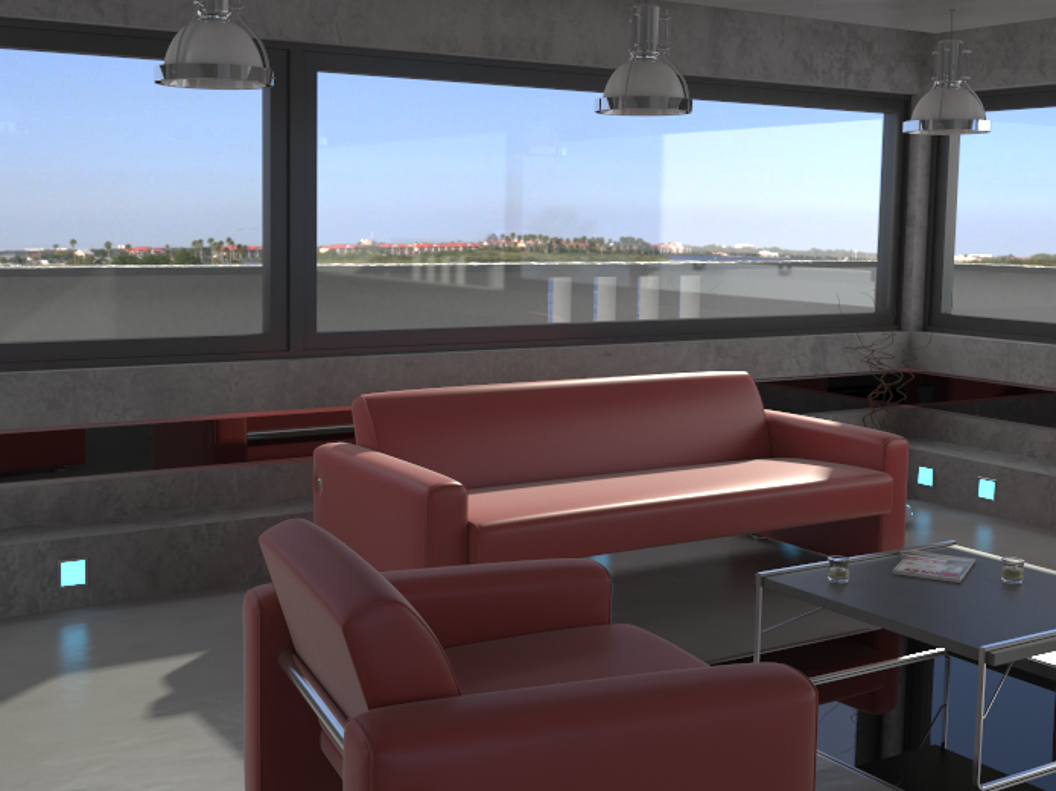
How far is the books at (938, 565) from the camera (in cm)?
484.3
